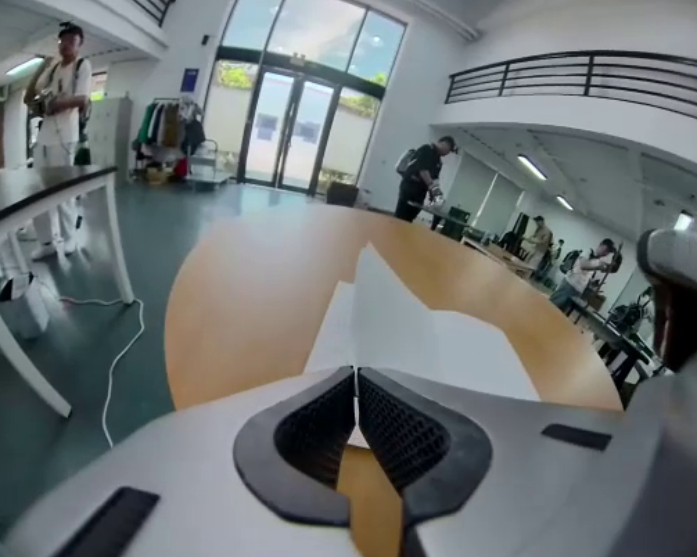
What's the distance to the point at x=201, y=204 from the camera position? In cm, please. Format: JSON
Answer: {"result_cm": 235.4}
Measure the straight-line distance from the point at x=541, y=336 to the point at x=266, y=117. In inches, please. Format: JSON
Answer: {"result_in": 182.2}
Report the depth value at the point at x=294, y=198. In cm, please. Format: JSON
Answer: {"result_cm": 365.0}
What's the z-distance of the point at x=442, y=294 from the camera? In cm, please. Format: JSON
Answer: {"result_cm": 37.8}
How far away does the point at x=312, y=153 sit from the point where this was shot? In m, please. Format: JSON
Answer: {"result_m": 3.722}
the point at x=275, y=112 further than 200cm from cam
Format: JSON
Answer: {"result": true}
